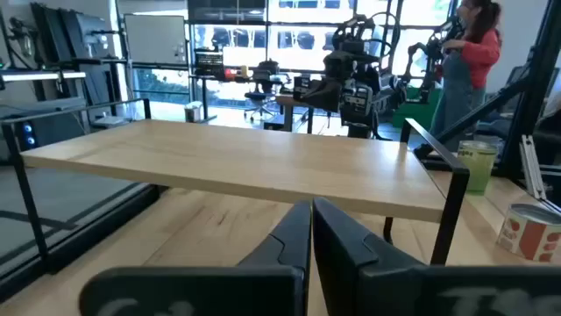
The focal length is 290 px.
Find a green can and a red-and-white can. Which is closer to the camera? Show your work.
Green can: at (478, 167), depth ≈ 54.3 cm
Red-and-white can: at (530, 233), depth ≈ 37.1 cm
Comparison: 37.1 < 54.3
Closer: red-and-white can
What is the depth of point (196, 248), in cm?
37.0
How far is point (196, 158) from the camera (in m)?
0.28
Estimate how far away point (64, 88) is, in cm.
297.4
